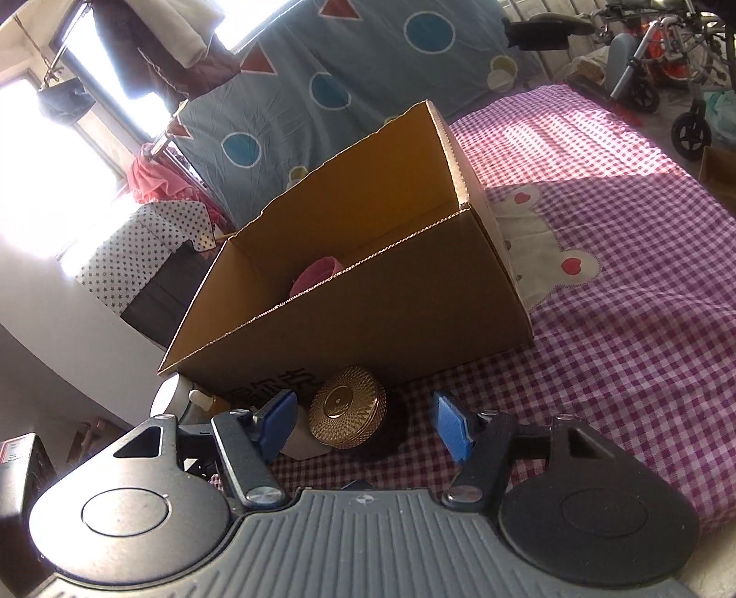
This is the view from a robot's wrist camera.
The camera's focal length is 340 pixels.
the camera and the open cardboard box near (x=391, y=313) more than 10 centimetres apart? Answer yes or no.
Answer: yes
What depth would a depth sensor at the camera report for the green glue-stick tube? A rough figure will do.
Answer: not in frame
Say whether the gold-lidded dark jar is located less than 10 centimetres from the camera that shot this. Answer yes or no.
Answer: no
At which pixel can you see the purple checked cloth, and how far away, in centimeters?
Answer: (x=621, y=322), 16 centimetres
